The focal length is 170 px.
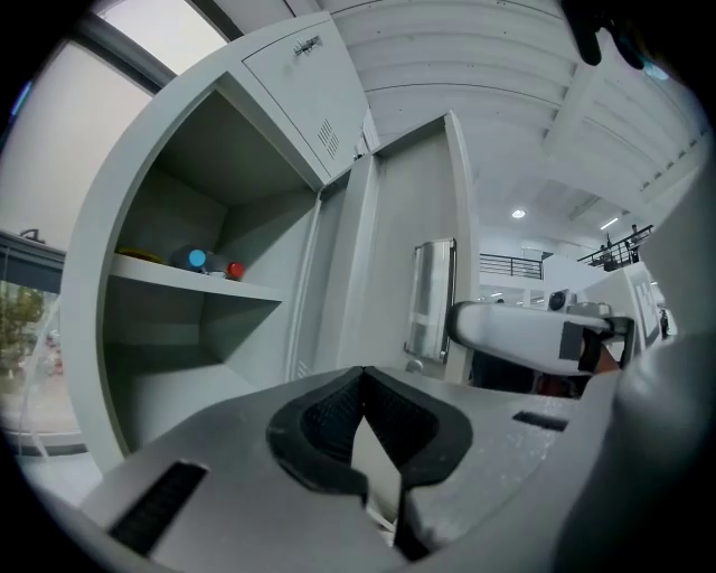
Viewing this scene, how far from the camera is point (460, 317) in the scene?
0.08m

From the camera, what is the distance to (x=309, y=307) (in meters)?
0.28

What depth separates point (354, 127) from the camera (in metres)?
0.36

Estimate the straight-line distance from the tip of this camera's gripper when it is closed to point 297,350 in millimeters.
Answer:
201

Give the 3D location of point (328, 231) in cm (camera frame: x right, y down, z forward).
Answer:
(-5.4, -9.4, 28.5)

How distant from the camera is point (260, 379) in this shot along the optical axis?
11.68 inches

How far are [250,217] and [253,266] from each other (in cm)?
15.7

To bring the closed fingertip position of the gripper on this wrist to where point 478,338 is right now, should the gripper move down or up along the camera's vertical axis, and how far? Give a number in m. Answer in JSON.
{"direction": "up", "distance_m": 0.025}

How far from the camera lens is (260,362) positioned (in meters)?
0.30

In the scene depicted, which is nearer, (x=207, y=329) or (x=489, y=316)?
(x=489, y=316)

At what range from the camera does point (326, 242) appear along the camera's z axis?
283 millimetres

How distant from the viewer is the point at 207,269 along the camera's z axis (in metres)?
0.27

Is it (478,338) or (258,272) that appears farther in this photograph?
(258,272)

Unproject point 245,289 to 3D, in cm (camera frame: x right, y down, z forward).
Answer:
(-17.4, 0.7, 23.0)

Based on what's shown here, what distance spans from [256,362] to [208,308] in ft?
0.85

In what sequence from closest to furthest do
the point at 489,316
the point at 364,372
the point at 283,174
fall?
the point at 489,316
the point at 364,372
the point at 283,174

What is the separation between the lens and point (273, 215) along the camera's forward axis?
14.25 inches

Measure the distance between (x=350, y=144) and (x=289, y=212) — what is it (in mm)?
241

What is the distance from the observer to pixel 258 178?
11.73 inches

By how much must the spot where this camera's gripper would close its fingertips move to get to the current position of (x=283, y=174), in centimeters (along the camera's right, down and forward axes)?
(-15.4, -26.8, 16.8)

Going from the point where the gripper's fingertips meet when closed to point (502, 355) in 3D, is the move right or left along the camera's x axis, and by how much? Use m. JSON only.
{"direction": "right", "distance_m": 0.066}

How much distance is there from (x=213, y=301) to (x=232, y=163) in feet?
1.19

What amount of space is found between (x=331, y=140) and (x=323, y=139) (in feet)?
0.11

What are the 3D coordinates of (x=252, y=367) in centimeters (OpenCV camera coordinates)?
(-23.0, 17.9, 30.7)

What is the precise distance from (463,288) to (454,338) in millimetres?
31

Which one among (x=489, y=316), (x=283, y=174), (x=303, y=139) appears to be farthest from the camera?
(x=283, y=174)

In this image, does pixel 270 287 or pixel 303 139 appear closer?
pixel 303 139
